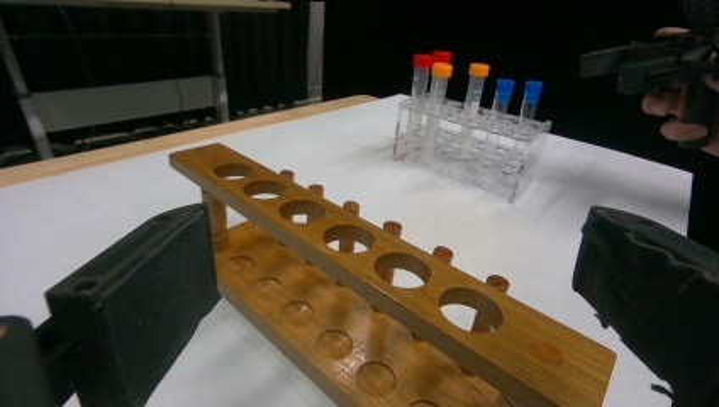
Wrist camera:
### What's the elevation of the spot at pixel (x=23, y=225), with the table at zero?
0.0 cm

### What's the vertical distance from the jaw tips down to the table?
11.7 cm

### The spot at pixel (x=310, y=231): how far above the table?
8.5 cm

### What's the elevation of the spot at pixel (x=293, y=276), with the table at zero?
1.5 cm

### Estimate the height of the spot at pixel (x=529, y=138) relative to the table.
6.7 cm

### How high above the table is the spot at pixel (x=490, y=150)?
4.5 cm

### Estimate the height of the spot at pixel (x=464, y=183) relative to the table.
0.0 cm

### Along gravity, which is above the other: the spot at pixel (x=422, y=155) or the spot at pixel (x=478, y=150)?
the spot at pixel (x=478, y=150)

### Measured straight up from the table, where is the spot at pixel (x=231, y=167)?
8.3 cm

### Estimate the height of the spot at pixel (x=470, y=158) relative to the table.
3.0 cm

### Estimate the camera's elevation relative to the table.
17.9 cm

